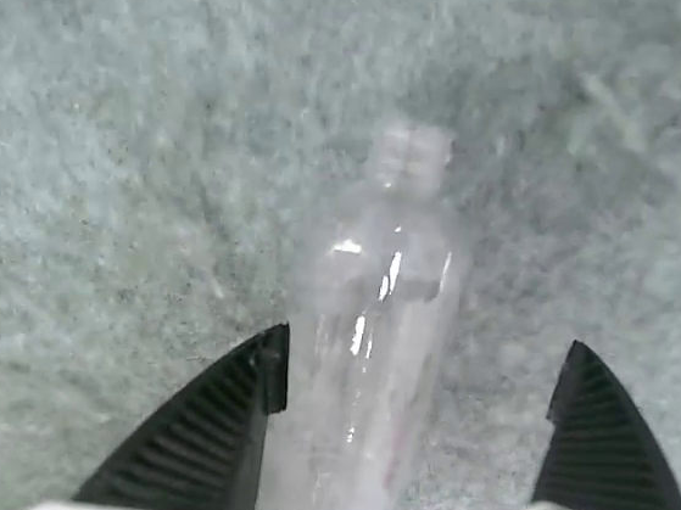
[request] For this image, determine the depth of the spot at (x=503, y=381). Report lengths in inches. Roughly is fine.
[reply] Roughly 7 inches from the viewpoint.
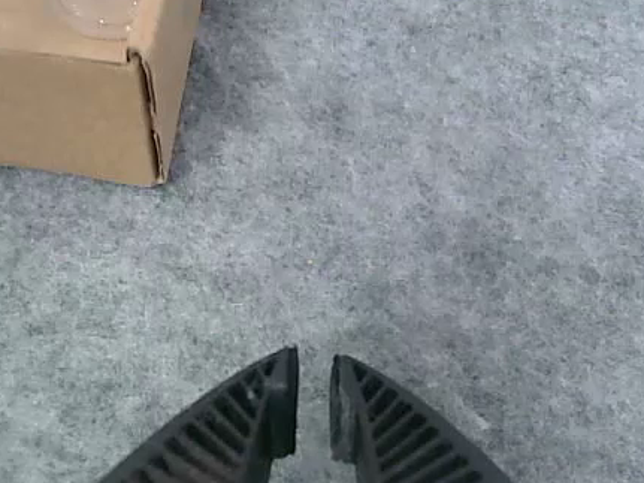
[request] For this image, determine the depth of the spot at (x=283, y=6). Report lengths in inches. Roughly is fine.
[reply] Roughly 8 inches from the viewpoint.
